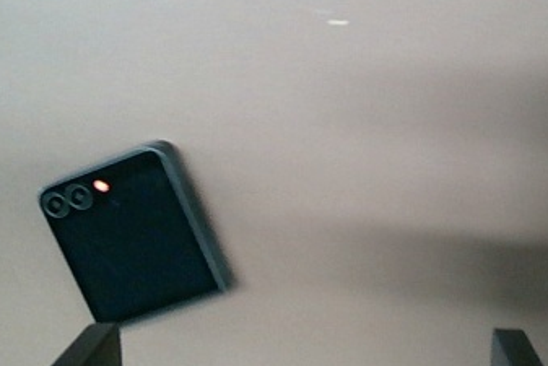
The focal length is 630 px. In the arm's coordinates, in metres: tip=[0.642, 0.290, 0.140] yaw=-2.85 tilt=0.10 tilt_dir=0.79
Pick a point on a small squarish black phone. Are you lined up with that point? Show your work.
Small squarish black phone: at (135, 233)
Spot straight below the gripper: (355, 188)
Offset right in the picture ≈ -0.107 m
Offset up in the picture ≈ -0.021 m
Picture right, in the arm's axes = (cos(yaw), sin(yaw)) = (cos(-2.85), sin(-2.85)) = (-0.958, -0.287)
Picture up, in the arm's axes = (-sin(yaw), cos(yaw)) = (0.287, -0.958)
Move = offset right * picture right + offset up * picture up = -0.107 * (-0.958, -0.287) + (-0.021) * (0.287, -0.958) = (0.096, 0.051) m
Target = tip + move = (0.642, 0.290) + (0.096, 0.051) = (0.738, 0.341) m
Length of the move = sqrt(0.096^2 + 0.051^2) = 0.109 m
Lined up (within 0.02 m)? 0.109 >= 0.02, so no
